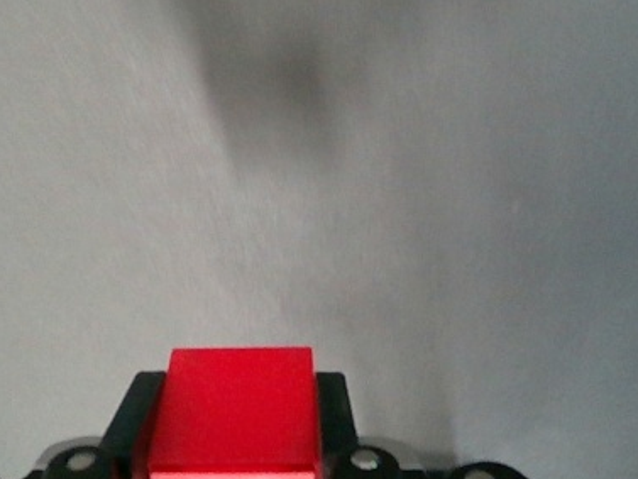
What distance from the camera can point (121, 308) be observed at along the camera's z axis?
0.811ft

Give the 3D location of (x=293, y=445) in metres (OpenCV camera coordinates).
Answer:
(-0.005, 0.042, 0.137)

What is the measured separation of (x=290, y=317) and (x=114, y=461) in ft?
0.452

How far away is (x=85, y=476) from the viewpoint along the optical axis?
113mm

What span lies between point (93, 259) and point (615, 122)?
184 millimetres

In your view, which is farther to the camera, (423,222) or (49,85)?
(423,222)

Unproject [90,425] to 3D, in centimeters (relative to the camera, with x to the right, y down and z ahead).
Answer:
(-9.9, 8.1, 28.4)

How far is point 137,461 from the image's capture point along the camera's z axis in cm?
13.0

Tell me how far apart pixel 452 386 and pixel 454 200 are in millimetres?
93

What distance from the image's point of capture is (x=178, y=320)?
25.3cm

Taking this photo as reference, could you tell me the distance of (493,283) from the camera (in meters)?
0.254

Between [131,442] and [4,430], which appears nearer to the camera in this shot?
[131,442]

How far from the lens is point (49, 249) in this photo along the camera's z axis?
0.229m

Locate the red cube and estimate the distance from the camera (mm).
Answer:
(232,474), 133 mm

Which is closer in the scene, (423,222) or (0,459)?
(423,222)

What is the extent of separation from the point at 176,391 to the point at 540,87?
5.65 inches

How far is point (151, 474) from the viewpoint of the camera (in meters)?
0.131

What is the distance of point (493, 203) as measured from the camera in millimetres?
232
